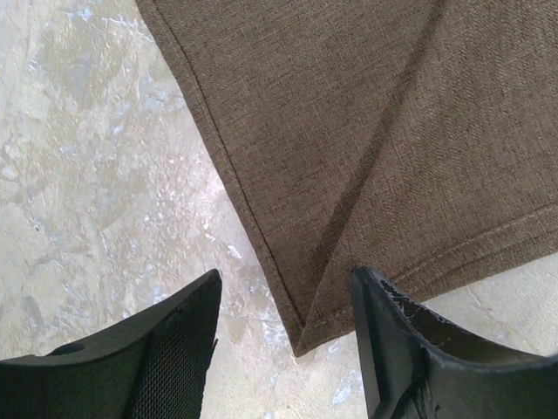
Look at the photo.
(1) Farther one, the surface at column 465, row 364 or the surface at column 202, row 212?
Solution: The surface at column 202, row 212.
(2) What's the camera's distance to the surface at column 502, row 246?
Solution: About 157 millimetres.
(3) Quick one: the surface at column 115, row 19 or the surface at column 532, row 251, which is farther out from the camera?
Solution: The surface at column 115, row 19.
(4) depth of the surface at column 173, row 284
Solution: About 200 millimetres.
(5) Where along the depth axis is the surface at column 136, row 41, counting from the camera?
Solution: About 184 millimetres.
